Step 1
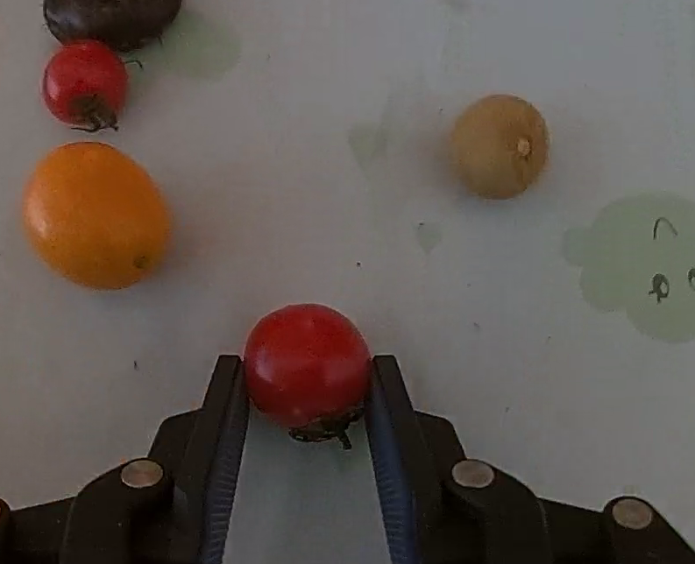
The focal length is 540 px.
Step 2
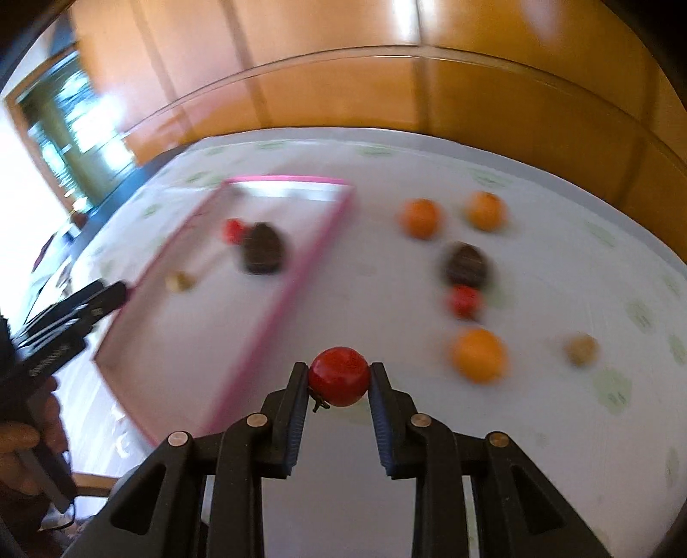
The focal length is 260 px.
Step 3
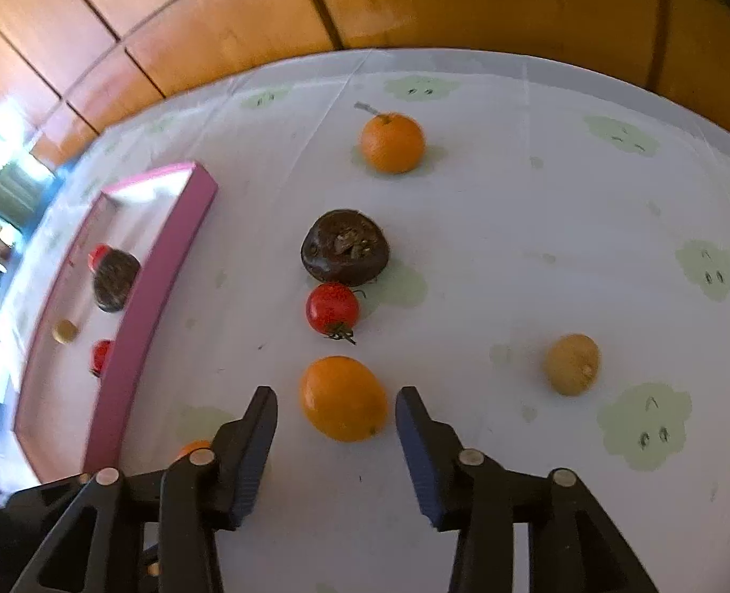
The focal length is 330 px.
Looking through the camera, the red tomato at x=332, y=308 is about 15.3 cm away.
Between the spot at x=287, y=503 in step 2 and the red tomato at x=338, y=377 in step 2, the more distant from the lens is the spot at x=287, y=503 in step 2.
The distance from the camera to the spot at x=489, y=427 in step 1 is 12.8 cm.
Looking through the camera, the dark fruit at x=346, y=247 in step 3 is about 16.3 cm away.
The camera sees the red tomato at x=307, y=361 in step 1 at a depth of 10.7 cm.
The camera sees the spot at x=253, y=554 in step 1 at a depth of 12.0 cm.
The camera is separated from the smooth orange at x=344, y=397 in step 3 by 12.7 cm.
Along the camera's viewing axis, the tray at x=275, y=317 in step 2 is 20.2 cm out.
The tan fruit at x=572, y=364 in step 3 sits 11.6 cm from the camera.
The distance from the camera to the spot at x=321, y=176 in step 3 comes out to 21.9 cm.
